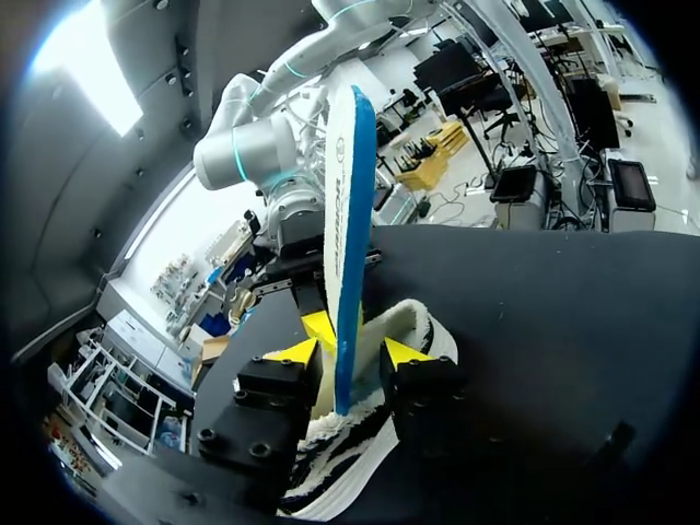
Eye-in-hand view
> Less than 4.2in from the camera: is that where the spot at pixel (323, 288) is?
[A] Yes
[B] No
[B] No
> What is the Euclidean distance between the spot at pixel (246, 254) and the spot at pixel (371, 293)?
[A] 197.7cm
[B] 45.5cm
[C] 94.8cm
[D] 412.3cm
[D] 412.3cm
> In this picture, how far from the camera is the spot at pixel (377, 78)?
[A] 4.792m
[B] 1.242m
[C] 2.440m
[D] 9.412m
[A] 4.792m
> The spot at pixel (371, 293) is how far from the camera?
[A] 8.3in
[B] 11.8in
[B] 11.8in
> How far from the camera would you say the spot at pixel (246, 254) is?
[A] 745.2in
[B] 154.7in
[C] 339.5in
[B] 154.7in
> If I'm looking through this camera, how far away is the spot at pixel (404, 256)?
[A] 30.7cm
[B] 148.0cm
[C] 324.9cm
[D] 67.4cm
[A] 30.7cm
